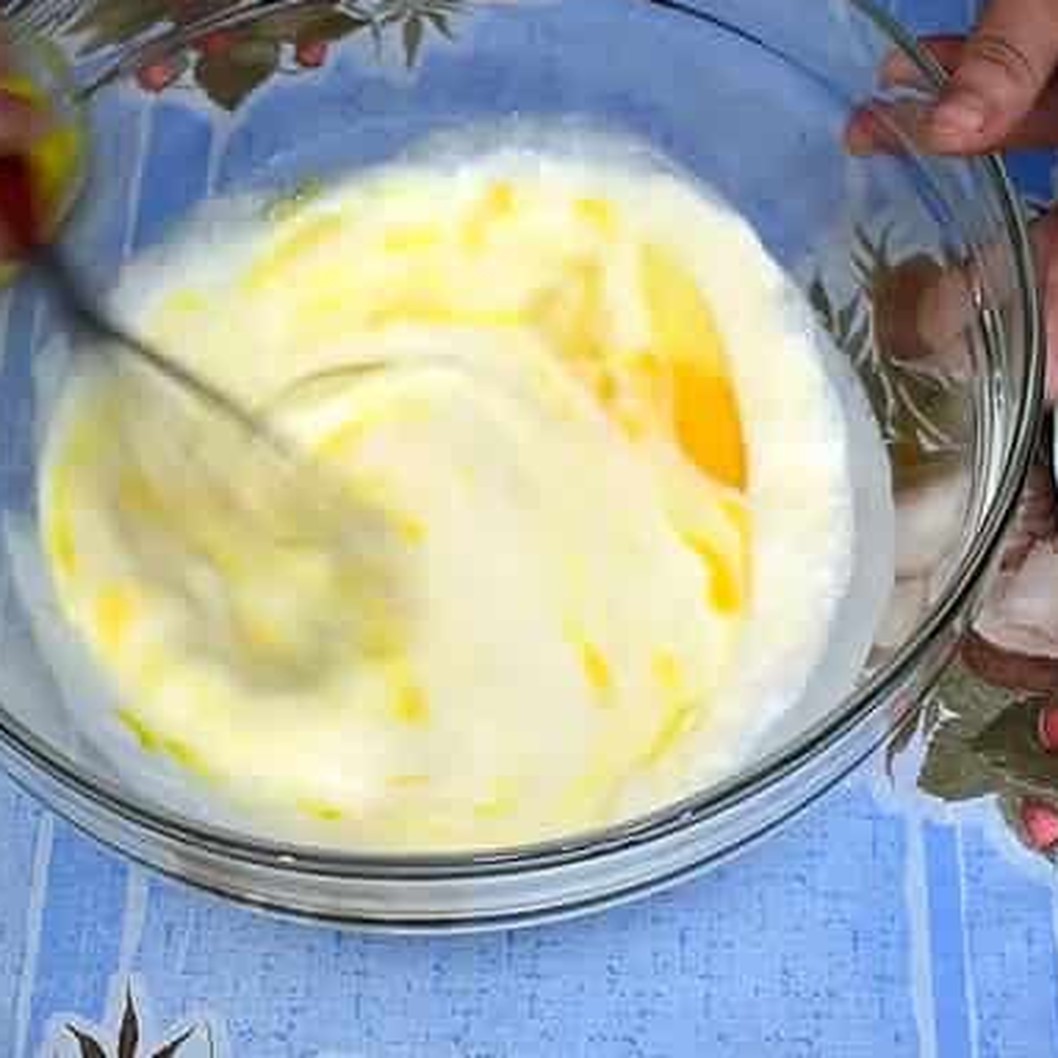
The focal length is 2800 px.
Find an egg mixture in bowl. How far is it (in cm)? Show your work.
Position in the image: (497, 483)
Endpoints: (65, 616), (837, 391)
Size in pixels = sqrt((837 - 65)^2 + (616 - 391)^2) = 804 px
Real size: about 19.1 cm
Distance from the camera = focal length * real size / size in pixels = 2800 * 19.1 / 804 = 66.5 cm
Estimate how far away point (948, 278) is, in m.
0.67
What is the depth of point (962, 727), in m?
0.65
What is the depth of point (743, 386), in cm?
67.9
